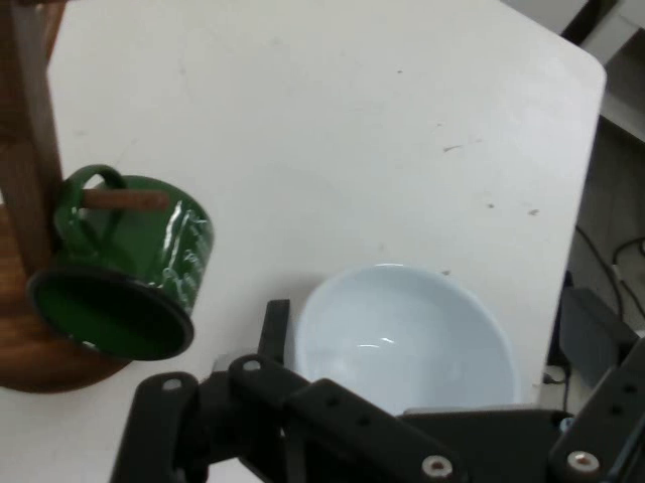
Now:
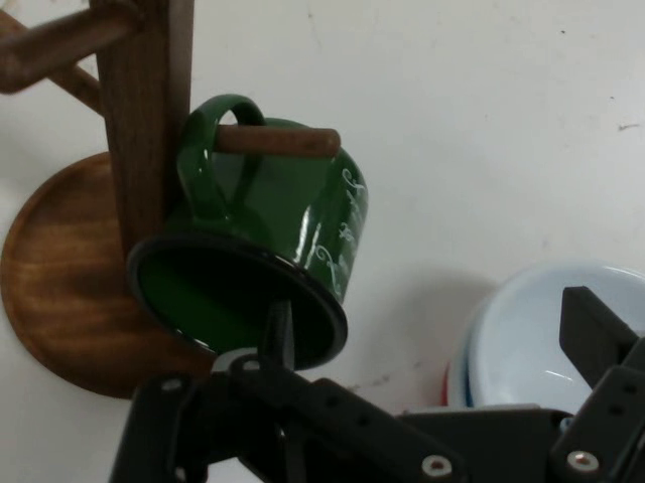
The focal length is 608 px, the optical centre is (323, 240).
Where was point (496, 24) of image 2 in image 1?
[343, 69]
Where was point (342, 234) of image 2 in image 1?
[186, 258]
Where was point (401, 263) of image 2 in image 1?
[264, 272]
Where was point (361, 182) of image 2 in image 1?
[205, 217]
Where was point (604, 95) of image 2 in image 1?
[432, 123]
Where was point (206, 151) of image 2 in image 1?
[74, 208]
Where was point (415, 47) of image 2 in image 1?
[274, 93]
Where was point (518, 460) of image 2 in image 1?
on the gripper
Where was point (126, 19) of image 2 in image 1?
[4, 139]
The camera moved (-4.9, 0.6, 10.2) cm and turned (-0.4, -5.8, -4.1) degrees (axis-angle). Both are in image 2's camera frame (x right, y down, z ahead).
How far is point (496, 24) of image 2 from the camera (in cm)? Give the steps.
Match in image 1: (343, 69)
Lens distortion: small
Corrected for the turn = (343, 69) rotated by (0.4, 5.8, 4.1) degrees = (418, 67)
Parallax in x = 418 − 496 = -78 px
Pixels from centre = 418 − 323 = 95 px
Depth = (focal length × move right − pixels from centre × move ahead) ÷ parallax = (608 × (-4.9) − 95 × 10.2) ÷ (-78) = (-2979.2 − 969) ÷ (-78) = -3948.2 ÷ (-78) = 50.6 cm
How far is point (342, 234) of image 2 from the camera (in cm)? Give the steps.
Match in image 1: (186, 258)
Lens distortion: small
Corrected for the turn = (186, 258) rotated by (0.4, 5.8, 4.1) degrees = (249, 246)
Parallax in x = 249 − 342 = -93 px
Pixels from centre = 249 − 323 = -74 px
Depth = (focal length × move right − pixels from centre × move ahead) ÷ parallax = (608 × (-4.9) − (-74) × 10.2) ÷ (-93) = (-2979.2 − (-754.8)) ÷ (-93) = -2224.4 ÷ (-93) = 23.9 cm
